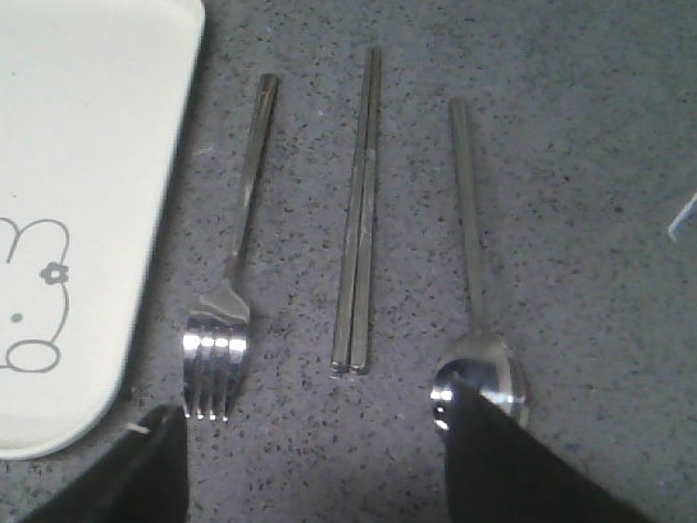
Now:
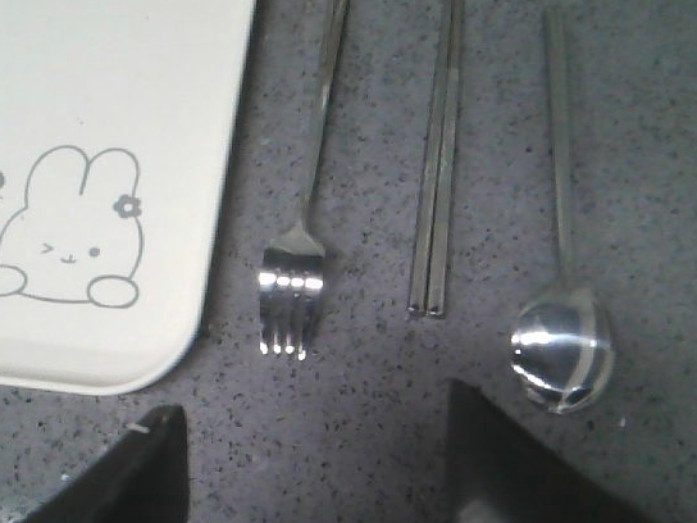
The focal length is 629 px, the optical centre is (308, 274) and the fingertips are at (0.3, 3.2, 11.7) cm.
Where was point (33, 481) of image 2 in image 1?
out of view
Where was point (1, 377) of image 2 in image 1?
out of view
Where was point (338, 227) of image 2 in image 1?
[265, 290]
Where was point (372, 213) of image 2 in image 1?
[297, 276]
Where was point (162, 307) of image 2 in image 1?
[82, 369]
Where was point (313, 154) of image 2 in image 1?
[240, 223]
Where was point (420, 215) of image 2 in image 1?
[343, 278]
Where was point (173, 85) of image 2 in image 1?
[108, 162]
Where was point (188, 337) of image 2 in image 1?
[108, 399]
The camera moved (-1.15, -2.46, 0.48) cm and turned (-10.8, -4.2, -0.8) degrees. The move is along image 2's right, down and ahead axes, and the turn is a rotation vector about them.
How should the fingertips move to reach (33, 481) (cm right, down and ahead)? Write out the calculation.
Match in image 1: out of view, so can't triangulate
Depth ≈ 23.4 cm
Right of the camera ≈ -10.1 cm
Down from the camera ≈ 7.6 cm
Offset = (right, down, depth) - fingertips = (-10.1, 7.6, 23.4) - (0.3, 3.2, 11.7) = (-10.4, 4.4, 11.7) cm
If I closed now, would that point be between the fingertips? no
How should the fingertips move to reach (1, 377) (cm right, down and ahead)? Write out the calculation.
Match in image 1: out of view, so can't triangulate
Depth ≈ 23.4 cm
Right of the camera = (x - centre x) · depth / focal length = (1 - 308) · 23.4 / 629 = -11.4 cm
Down from the camera = (y - centre y) · depth / focal length = (377 - 274) · 23.4 / 629 = 3.8 cm
Offset = (right, down, depth) - fingertips = (-11.4, 3.8, 23.4) - (0.3, 3.2, 11.7) = (-11.7, 0.6, 11.7) cm
If I closed now, would that point be between the fingertips? no
